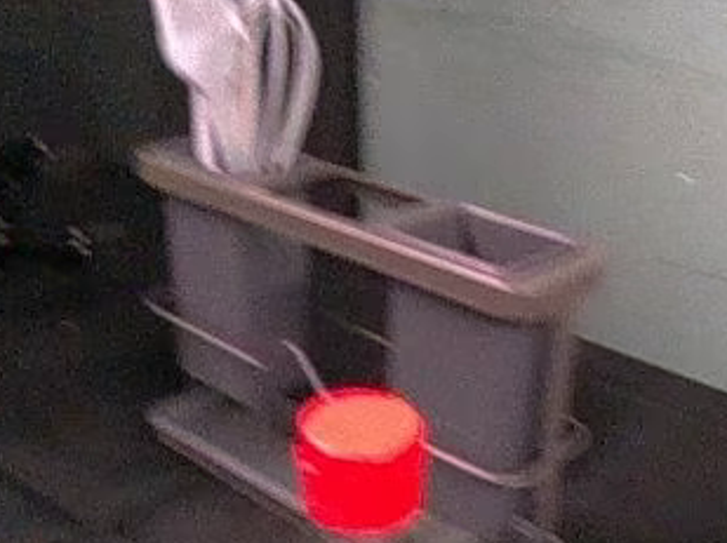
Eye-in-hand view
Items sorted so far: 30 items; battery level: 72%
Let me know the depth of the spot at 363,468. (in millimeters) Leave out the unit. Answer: 210
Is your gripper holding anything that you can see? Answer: No gripper is visible in the photo, so nothing can be seen being held.
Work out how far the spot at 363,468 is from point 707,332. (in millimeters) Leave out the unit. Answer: 771
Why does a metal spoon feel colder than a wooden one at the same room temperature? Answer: Metal conducts heat away from your skin faster than wood does.
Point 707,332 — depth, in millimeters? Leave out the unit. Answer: 900
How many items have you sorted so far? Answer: 30 items
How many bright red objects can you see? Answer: You can see one bright red object.
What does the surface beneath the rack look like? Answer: A dark, nearly black surface
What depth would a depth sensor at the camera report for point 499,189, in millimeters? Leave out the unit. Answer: 1028
